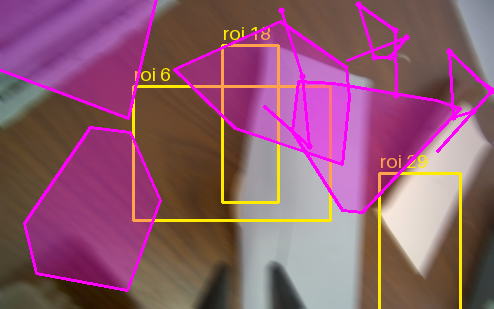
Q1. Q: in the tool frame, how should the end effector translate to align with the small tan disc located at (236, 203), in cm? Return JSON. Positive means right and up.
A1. {"right_cm": -0.8, "up_cm": 0.8}

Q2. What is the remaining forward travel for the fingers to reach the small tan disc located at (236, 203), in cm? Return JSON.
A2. {"value_cm": 4.1}

